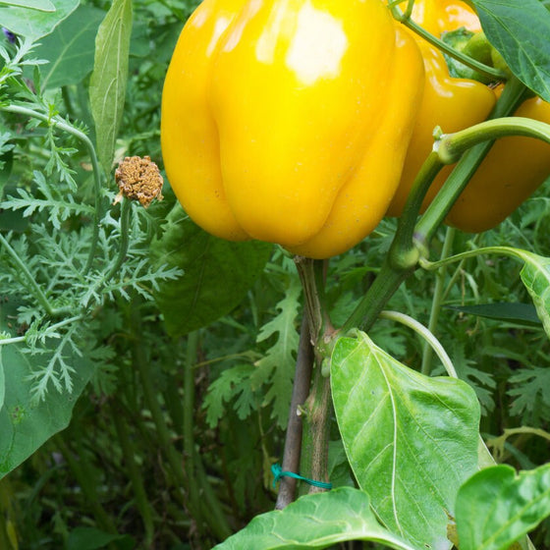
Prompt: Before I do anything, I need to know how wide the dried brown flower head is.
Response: 0.8 inches

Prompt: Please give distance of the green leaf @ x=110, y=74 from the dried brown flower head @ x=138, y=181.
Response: 2.2 inches

